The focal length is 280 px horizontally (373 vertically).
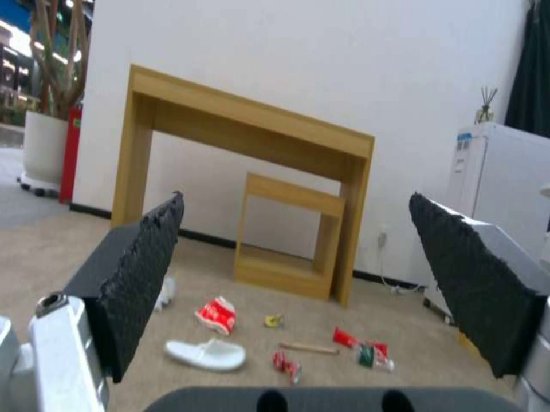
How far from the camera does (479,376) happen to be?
1243 millimetres

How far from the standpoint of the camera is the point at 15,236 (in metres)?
1.36

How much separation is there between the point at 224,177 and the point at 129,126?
2.612 ft

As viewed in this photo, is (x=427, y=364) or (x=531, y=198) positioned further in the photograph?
(x=531, y=198)

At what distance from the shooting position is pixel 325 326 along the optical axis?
1319 mm

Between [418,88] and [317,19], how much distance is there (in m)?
0.92

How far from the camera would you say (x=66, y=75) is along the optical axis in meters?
2.21

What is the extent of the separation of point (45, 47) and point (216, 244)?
1.78 meters

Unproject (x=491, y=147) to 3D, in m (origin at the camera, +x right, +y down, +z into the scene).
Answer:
(1.343, -0.272, 1.669)

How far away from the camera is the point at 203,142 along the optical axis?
176.6 centimetres

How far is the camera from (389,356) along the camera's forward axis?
120.5 centimetres

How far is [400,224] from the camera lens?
2250mm

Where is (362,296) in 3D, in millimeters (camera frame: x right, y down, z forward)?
(599, 462, 1862)

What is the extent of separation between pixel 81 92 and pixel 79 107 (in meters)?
0.16

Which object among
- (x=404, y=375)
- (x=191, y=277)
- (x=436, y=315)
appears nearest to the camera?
(x=404, y=375)

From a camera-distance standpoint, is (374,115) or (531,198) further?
(374,115)

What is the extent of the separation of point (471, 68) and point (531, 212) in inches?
39.73

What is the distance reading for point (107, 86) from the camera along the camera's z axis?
1.94 meters

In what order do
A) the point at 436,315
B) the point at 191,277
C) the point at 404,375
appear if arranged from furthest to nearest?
the point at 436,315 > the point at 191,277 > the point at 404,375

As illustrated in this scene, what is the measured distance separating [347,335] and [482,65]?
2.17 metres

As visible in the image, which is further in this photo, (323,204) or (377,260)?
(377,260)

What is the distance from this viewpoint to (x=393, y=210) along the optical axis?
7.332ft

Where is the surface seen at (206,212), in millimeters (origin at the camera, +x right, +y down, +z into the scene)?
(-520, 33, 2089)
